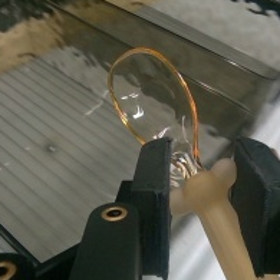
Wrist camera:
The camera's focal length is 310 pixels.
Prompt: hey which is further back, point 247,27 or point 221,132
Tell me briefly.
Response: Checking point 247,27 against point 221,132, the farther from the camera turns out to be point 247,27.

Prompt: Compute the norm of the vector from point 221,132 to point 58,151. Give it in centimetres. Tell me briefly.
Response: The distance separating point 221,132 and point 58,151 is roughly 13.5 cm.

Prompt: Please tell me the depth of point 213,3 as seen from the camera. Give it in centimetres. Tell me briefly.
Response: Point 213,3 sits 38.0 cm from the camera.

